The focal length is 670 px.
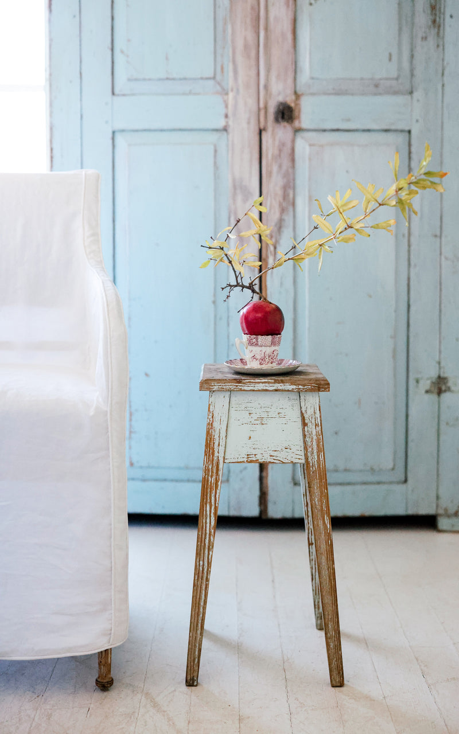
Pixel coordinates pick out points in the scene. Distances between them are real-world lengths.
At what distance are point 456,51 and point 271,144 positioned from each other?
0.62 metres

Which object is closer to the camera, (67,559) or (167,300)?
(67,559)

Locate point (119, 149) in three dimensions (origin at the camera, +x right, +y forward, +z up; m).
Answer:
(-0.34, 2.08, 0.67)

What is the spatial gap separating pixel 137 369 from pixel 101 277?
2.58ft

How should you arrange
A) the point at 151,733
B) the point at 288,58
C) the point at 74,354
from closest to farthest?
the point at 151,733 → the point at 74,354 → the point at 288,58

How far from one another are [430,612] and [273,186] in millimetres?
1274

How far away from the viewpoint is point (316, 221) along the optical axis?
125 cm

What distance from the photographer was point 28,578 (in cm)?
118

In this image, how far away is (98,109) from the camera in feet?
6.81

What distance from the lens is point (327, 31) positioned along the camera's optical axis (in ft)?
6.63

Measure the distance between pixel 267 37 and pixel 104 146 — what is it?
1.93 feet

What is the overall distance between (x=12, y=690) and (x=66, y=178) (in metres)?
1.09

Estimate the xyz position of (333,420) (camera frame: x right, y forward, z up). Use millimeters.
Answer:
(326, 2121, -167)

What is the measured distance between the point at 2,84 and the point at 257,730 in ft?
6.83

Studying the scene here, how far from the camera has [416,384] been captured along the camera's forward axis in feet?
6.93

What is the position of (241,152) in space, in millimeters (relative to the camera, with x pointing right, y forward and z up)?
(36, 2059, 655)

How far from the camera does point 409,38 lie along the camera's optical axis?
2.03 metres

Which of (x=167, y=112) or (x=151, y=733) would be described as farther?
(x=167, y=112)

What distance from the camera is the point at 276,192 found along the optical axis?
2066 mm

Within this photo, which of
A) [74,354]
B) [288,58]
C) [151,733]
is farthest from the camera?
[288,58]

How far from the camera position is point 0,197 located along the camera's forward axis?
1.57 m

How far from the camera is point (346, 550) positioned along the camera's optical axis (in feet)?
6.38

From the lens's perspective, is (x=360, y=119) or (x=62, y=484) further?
(x=360, y=119)
